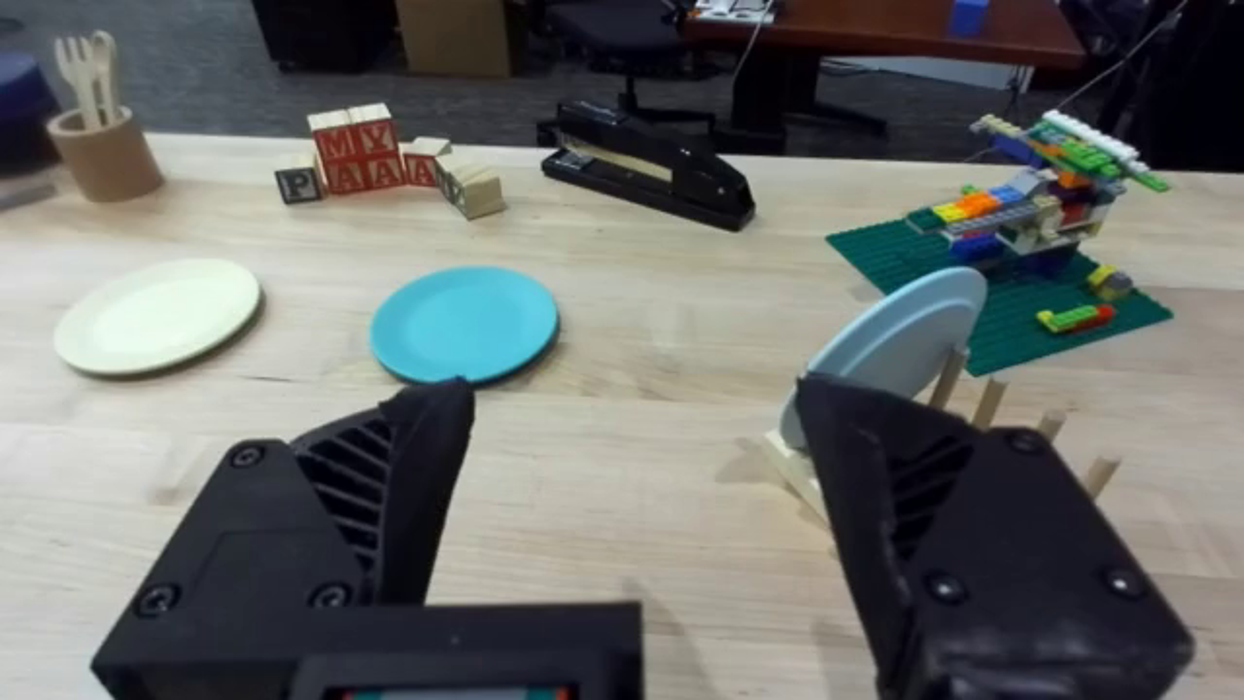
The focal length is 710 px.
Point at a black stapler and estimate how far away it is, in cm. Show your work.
Position in the image: (624, 158)
Endpoints: (637, 203), (660, 131)
Size in pixels = √((660 - 637)² + (203 - 131)²) = 76 px
Real size ≈ 5.8 cm
Distance = focal length × real size / size in pixels = 710 × 5.8 / 76 = 54.2 cm
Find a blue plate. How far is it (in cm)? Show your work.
Position in the image: (463, 323)
Endpoints: (372, 324), (556, 324)
Size in pixels = 556 - 372 = 184 px
Real size ≈ 11.4 cm
Distance = focal length × real size / size in pixels = 710 × 11.4 / 184 = 44.0 cm
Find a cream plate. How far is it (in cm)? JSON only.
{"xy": [166, 312], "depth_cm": 45.5}
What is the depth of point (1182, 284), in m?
0.487
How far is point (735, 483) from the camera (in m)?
0.357
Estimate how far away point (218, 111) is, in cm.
285.7
